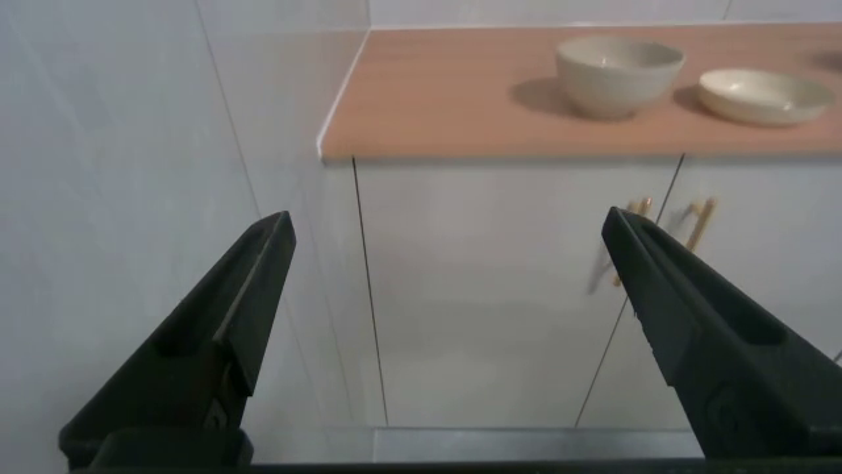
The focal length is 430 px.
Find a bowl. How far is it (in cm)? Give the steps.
Position in the image: (619, 75)
Opposite edges: (558, 77), (676, 77)
Apparent size = 676 - 558 = 118 px
Real size ≈ 12.7 cm
Depth = focal length × real size / apparent size = 430 × 12.7 / 118 = 46.3 cm
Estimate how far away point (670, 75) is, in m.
0.46
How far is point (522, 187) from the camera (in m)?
0.51
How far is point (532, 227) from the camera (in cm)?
55.4
